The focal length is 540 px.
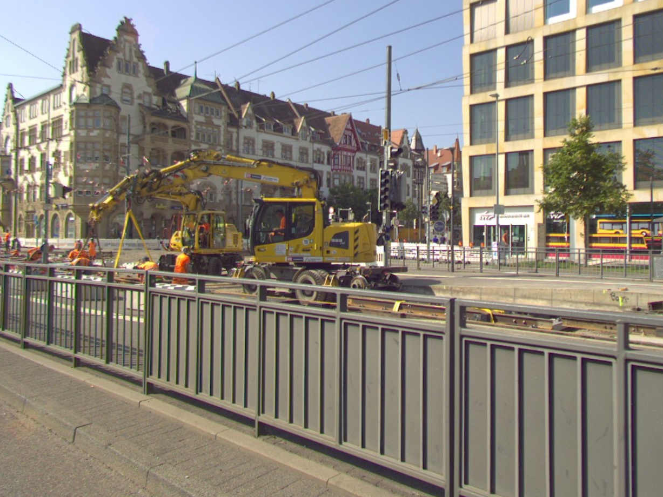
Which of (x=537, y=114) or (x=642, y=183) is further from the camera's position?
(x=537, y=114)

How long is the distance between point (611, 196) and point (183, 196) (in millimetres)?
20279

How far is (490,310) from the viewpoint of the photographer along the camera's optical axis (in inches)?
463

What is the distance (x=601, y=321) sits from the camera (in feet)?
32.1

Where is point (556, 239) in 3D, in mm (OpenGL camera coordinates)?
(14847, 579, -34821)

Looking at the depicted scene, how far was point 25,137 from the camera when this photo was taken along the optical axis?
72165 mm

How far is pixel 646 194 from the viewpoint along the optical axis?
101 ft

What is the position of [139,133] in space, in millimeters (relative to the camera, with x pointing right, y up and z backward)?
(-22174, 12960, -63056)

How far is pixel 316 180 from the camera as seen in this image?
55.6 feet

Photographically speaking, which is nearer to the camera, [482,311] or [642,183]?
[482,311]

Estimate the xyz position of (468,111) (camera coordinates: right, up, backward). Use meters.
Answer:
(10.14, 9.83, -38.90)

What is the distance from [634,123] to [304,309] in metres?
28.0

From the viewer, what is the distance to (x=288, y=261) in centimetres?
1569

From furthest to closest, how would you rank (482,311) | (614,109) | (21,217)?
(21,217) > (614,109) > (482,311)

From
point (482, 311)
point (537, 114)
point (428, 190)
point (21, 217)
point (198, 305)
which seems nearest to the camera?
point (198, 305)

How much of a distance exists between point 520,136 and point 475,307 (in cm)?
2765

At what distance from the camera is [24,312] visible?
33.5 ft

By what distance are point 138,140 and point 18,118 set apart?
23346 millimetres

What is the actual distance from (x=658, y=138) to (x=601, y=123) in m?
3.42

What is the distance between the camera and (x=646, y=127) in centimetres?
3065

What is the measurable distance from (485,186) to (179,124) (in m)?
40.3

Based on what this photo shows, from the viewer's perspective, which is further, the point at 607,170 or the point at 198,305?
the point at 607,170

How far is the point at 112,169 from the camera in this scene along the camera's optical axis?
5994 centimetres
